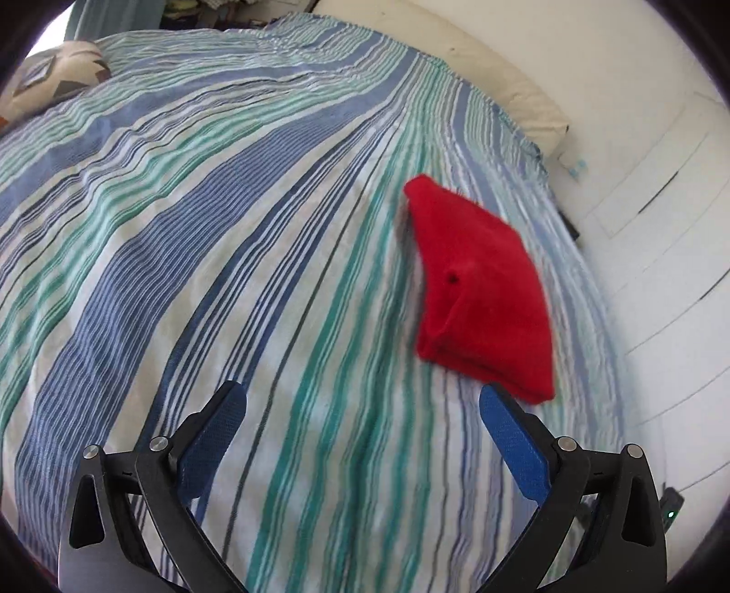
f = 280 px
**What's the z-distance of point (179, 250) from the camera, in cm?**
Point (179, 250) sits about 14.7 centimetres away.

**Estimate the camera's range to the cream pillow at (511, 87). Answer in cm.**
I'd say 102.0 centimetres.

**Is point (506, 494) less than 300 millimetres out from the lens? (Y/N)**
Y

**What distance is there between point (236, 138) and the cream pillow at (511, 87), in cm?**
They're about 158.1 centimetres apart.

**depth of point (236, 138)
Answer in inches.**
9.0 inches, roughly.

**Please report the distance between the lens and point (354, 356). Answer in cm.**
17.1 centimetres.

